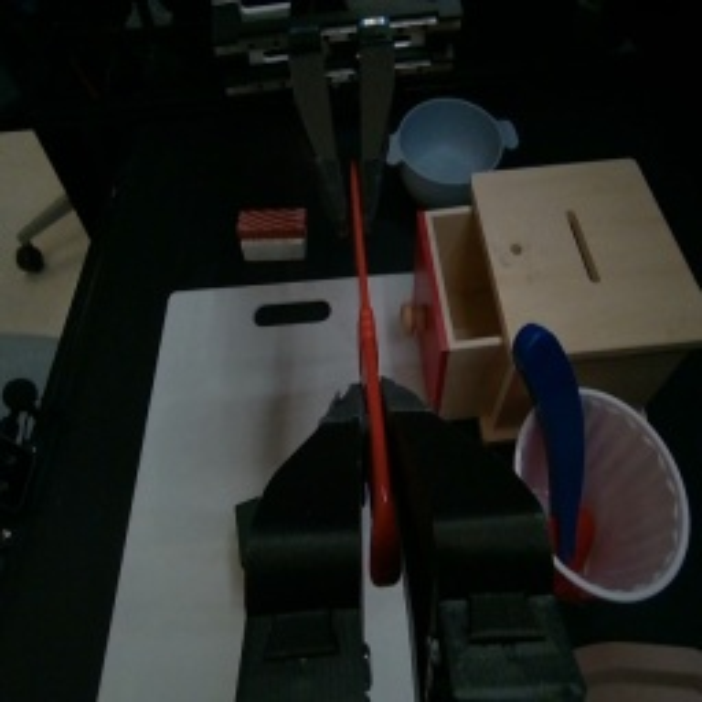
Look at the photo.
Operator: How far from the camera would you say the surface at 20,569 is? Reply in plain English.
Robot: Approximately 34.8 cm.
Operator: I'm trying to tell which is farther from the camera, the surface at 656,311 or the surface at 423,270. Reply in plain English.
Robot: It's the surface at 423,270.
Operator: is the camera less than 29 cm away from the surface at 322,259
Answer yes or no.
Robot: No
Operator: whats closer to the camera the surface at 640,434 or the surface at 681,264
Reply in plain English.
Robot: It looks like the surface at 640,434 is nearer.
